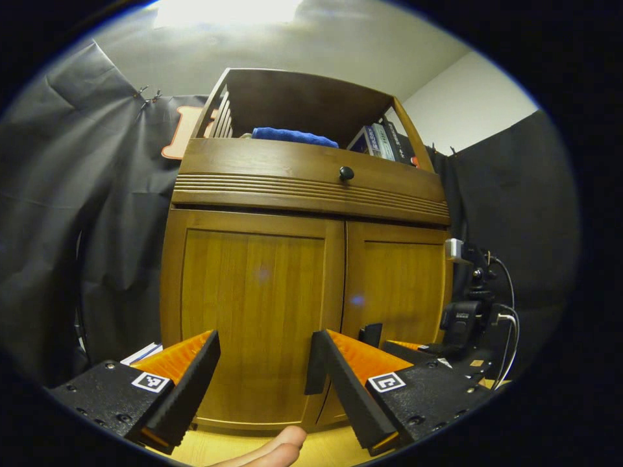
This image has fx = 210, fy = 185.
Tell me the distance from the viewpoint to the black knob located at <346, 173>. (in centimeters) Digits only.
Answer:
32.7
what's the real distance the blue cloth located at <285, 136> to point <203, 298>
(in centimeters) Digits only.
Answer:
35.3
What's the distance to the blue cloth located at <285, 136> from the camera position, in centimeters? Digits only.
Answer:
36.1
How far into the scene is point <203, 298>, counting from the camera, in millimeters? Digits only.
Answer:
246
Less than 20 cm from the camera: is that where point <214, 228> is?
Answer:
No.
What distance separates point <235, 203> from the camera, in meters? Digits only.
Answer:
0.282
